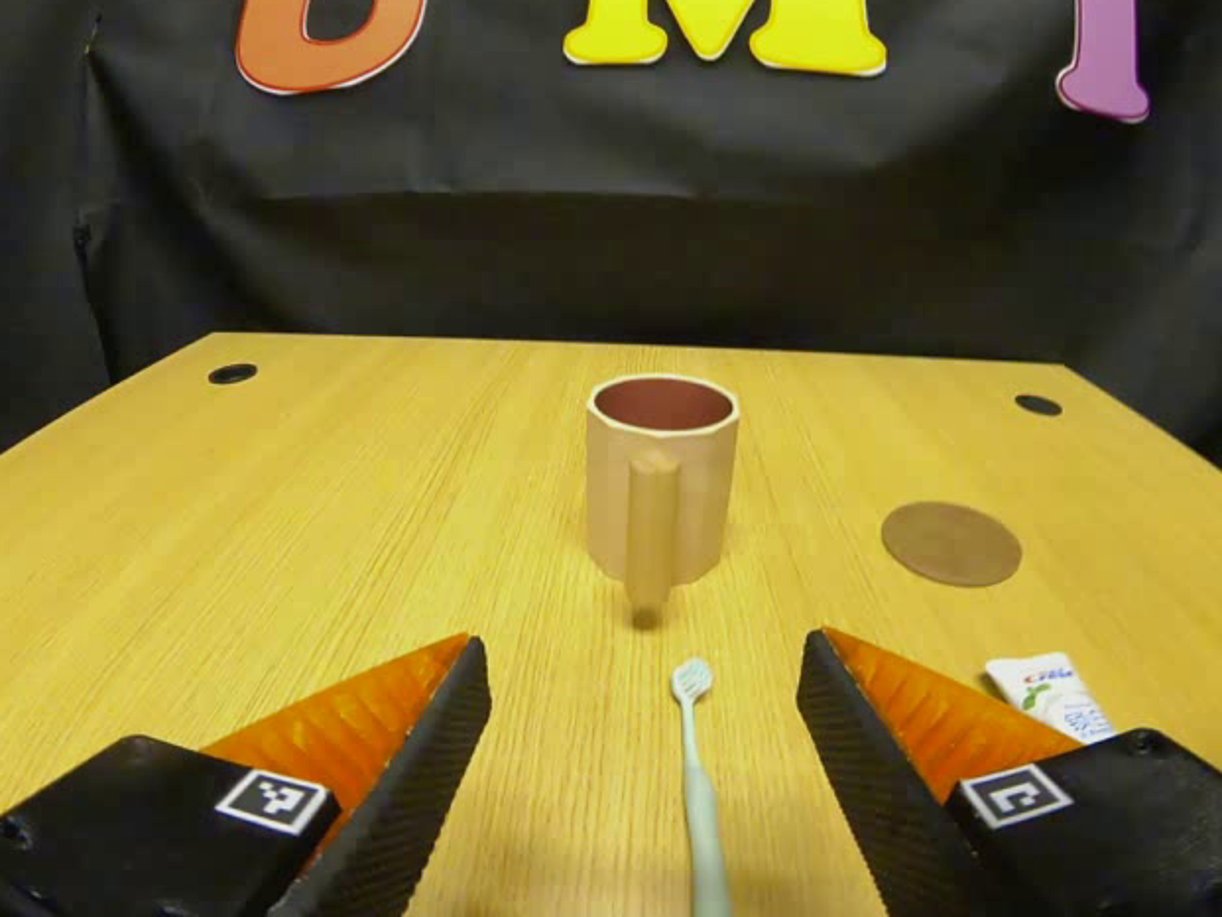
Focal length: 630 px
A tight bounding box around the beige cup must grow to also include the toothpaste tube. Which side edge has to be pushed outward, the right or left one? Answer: Right
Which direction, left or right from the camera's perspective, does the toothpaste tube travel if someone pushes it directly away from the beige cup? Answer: Right
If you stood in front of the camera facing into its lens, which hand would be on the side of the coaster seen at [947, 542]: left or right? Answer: Left
